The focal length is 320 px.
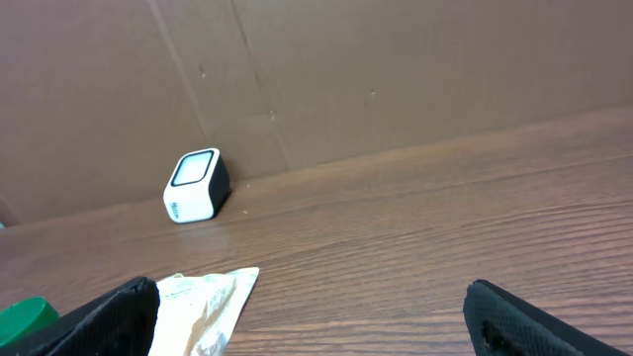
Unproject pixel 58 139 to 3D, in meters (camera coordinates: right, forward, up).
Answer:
(-0.569, 0.709, 0.082)

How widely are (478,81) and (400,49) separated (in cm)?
14.4

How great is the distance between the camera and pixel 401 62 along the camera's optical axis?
54.3 cm

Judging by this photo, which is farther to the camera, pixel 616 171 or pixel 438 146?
pixel 438 146

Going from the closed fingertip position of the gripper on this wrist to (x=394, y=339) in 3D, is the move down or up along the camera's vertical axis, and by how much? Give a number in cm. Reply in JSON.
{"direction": "down", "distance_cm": 10.4}

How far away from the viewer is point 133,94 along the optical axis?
0.630 m

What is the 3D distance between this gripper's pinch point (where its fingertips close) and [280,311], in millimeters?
260

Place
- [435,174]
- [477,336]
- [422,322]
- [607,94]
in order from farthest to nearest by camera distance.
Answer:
[607,94] → [435,174] → [422,322] → [477,336]

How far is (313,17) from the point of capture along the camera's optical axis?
0.527 meters

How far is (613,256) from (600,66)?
0.386m

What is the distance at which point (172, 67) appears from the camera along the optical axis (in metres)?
0.594

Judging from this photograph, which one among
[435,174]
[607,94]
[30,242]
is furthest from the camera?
[30,242]

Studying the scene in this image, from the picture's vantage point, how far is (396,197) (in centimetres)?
46.5

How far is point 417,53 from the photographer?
0.534 meters

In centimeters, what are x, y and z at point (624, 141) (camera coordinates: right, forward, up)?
(42.6, 43.6, 4.8)

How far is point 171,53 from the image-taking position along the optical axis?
22.93 inches

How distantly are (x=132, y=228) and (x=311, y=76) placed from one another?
17.42 inches

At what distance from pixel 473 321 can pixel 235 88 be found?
0.580m

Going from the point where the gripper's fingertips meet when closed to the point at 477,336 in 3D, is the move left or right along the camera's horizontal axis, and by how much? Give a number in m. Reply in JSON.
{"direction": "right", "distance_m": 0.046}

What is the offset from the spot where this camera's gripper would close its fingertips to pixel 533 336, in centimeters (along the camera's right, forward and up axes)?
(4.6, -2.9, 0.2)

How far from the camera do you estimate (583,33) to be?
1.615 feet

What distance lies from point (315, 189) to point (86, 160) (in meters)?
0.549

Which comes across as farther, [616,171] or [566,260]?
[616,171]

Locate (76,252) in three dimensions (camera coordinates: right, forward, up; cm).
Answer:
(-43.4, 58.2, -13.9)

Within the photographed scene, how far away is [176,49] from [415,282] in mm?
549

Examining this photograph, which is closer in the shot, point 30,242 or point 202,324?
point 202,324

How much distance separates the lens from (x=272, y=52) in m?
0.560
